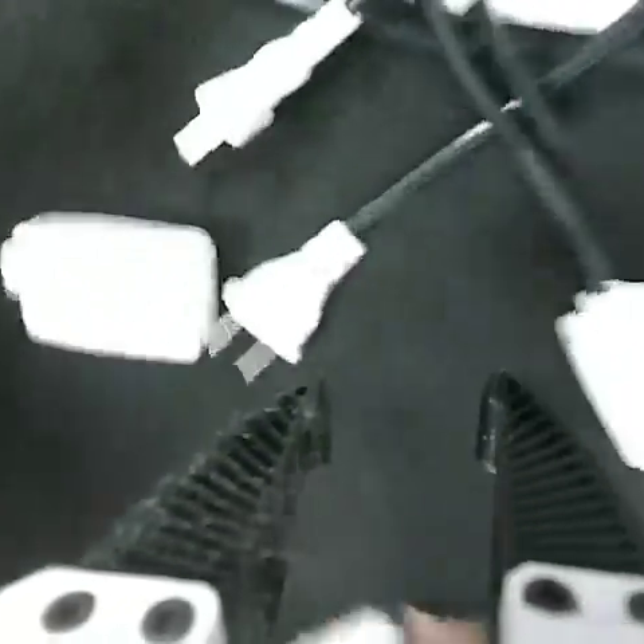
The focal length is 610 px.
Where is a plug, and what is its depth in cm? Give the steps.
Pixel: (238, 101)
Endpoints: (175, 145), (359, 25)
Span in the image = sqrt((359 - 175)^2 + (145 - 25)^2) = 220 px
True span: about 5.7 cm
Depth = focal length * true span / span in the image = 610 * 5.7 / 220 = 15.8 cm
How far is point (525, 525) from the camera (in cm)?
8.8
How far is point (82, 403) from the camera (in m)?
0.20
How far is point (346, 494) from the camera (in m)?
0.21
